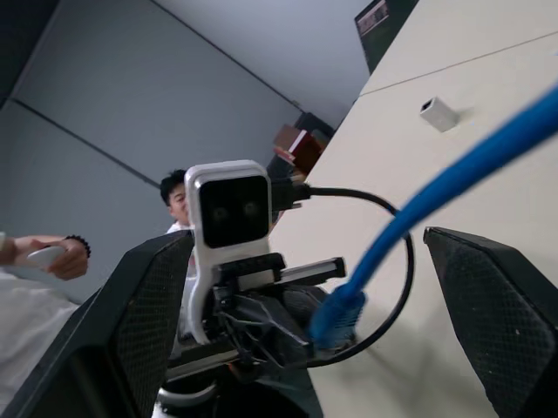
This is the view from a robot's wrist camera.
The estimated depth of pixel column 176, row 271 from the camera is 87 mm.
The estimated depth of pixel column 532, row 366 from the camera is 60 mm.
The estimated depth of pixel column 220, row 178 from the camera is 177 mm.
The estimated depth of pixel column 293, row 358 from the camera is 105 mm.
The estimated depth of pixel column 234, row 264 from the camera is 183 mm.
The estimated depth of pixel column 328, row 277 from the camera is 196 mm.
